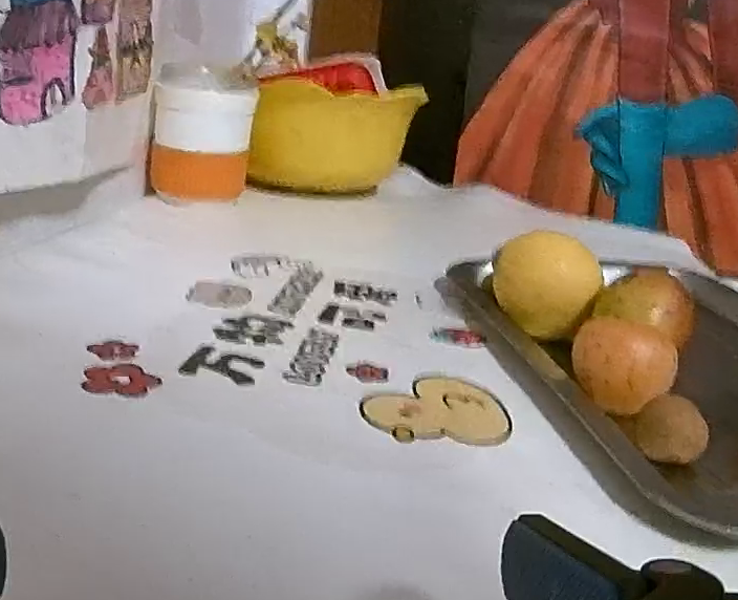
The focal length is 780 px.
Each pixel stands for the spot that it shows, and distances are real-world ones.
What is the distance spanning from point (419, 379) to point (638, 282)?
12.2 cm

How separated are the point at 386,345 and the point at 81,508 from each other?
0.634ft

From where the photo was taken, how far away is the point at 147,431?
0.256m

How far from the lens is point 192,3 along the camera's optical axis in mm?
654

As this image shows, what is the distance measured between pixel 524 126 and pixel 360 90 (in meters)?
0.444

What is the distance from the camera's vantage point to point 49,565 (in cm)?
17.8

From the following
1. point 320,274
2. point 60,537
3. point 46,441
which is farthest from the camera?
point 320,274

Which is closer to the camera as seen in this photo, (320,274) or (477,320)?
(477,320)

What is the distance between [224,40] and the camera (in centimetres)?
76.5

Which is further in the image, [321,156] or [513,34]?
[513,34]

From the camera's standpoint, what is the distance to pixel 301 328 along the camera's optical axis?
1.237ft

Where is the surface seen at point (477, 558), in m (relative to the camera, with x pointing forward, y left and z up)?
(0.216, -0.033, -0.074)

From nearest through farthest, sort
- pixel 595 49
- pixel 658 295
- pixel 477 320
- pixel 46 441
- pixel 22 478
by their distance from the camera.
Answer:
pixel 22 478 < pixel 46 441 < pixel 658 295 < pixel 477 320 < pixel 595 49

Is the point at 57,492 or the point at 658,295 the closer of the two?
the point at 57,492

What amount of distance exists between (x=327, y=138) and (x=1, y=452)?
18.98 inches

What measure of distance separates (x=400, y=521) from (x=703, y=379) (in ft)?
0.743

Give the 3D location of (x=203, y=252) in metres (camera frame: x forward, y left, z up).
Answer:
(0.483, 0.104, 0.030)

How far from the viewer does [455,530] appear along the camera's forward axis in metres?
0.228

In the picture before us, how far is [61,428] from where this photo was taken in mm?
245

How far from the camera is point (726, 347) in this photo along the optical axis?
1.406ft

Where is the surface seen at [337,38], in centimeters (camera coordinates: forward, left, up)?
(83.2, 3.0, 29.1)

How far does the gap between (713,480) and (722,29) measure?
91.6 centimetres

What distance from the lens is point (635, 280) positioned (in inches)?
14.49
